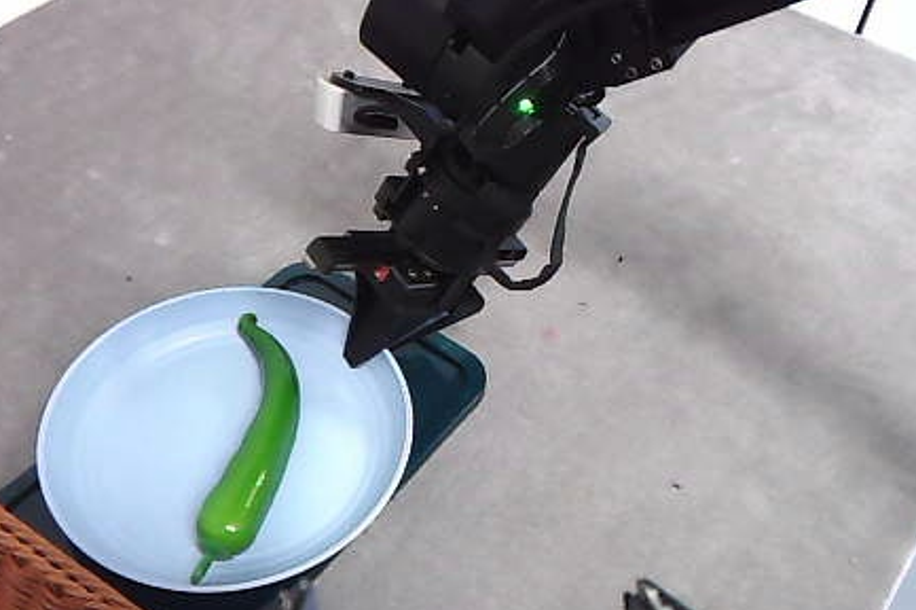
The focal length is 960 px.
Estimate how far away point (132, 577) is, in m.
0.466
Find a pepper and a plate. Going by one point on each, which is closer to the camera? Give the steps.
Pepper: at (235, 509), depth ~ 49.9 cm
Plate: at (151, 409), depth ~ 55.8 cm
Comparison: 49.9 < 55.8
Closer to the camera: pepper
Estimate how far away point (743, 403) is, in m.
0.599
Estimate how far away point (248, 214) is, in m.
0.669
